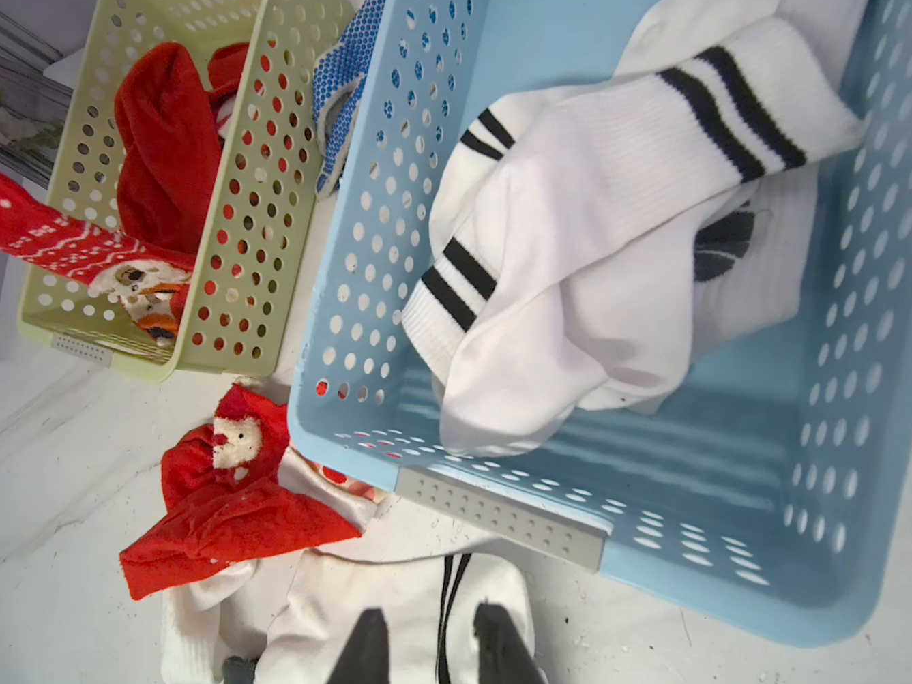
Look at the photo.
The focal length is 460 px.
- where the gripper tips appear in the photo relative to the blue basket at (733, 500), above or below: below
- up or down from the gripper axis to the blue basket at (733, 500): down
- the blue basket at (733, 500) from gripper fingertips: 170 mm
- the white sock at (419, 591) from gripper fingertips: 177 mm
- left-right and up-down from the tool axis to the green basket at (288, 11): left 90 mm; up 147 mm
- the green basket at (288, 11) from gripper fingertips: 336 mm
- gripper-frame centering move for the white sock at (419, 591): left 6 mm; down 132 mm
